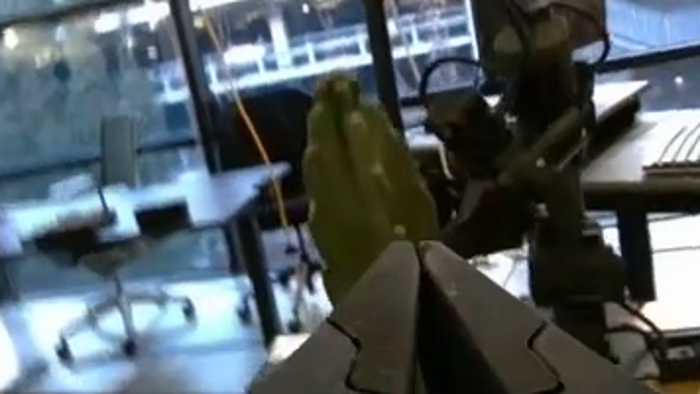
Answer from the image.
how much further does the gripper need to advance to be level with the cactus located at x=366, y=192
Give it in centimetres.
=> 19.4 centimetres
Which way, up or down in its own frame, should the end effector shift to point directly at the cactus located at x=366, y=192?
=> down
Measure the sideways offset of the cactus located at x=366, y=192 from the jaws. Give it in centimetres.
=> left by 0.4 centimetres
